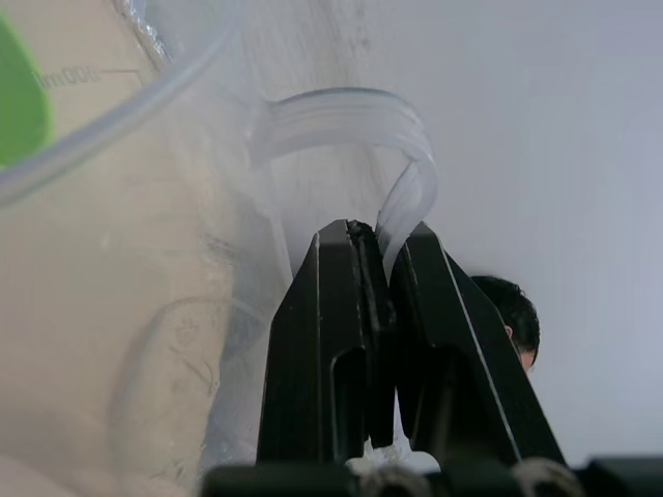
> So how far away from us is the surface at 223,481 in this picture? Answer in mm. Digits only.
50
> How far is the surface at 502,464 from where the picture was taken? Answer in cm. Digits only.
5.8
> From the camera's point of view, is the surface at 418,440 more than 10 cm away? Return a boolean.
false
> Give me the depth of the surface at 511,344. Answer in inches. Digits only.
2.5
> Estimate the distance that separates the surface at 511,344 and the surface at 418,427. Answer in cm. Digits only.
2.0
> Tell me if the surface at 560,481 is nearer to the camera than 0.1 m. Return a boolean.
true
